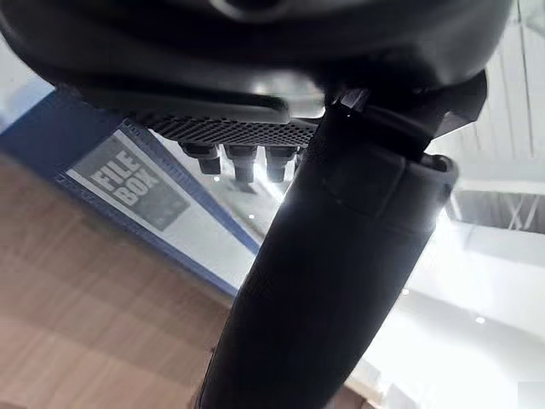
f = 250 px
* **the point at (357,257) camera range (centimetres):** 5
